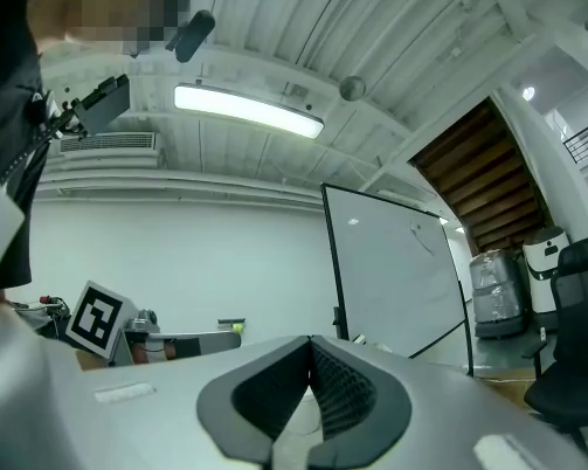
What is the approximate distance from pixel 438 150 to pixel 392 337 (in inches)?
88.98

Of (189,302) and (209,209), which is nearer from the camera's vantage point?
(189,302)

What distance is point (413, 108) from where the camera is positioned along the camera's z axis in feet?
4.715

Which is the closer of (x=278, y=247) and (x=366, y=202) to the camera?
(x=366, y=202)

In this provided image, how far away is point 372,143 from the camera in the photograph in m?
1.959

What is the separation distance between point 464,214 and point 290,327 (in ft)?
9.746

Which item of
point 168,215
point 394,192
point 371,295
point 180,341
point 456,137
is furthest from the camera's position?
point 394,192

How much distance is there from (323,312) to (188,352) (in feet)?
7.695

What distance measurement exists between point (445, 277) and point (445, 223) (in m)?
3.737

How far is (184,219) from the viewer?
2.189 meters

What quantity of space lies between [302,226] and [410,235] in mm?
1836

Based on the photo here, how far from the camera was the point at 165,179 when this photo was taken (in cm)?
190.3

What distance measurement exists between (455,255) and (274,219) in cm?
446.0

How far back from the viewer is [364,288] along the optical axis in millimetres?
695

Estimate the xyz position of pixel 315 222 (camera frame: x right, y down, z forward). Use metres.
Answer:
(0.334, -0.199, 2.808)

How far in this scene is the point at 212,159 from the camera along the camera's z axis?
2081 mm

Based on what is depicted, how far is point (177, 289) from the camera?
1.824 meters

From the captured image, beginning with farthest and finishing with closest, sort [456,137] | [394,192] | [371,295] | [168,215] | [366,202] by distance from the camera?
[394,192]
[168,215]
[456,137]
[366,202]
[371,295]

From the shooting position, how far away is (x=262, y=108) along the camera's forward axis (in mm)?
1214

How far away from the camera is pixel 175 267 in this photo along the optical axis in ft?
6.306

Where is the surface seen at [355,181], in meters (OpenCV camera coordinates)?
(0.963, -0.852, 2.647)

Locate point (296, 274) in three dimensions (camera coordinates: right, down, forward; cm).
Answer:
(2.8, 53.0, 235.2)

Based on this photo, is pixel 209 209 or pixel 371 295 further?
pixel 209 209
